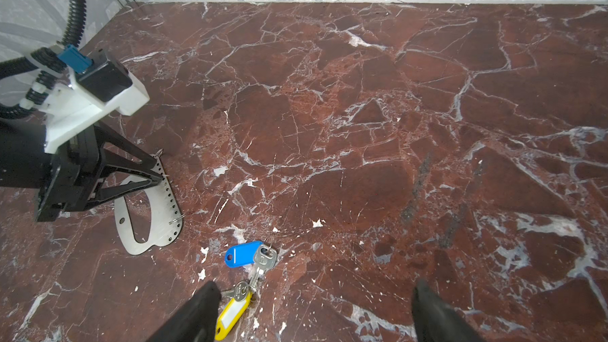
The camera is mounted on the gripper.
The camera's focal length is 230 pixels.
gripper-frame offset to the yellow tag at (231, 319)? Left by 7.8 cm, then down by 14.6 cm, then forward by 7.6 cm
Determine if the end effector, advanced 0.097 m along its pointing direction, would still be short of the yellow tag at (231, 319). No
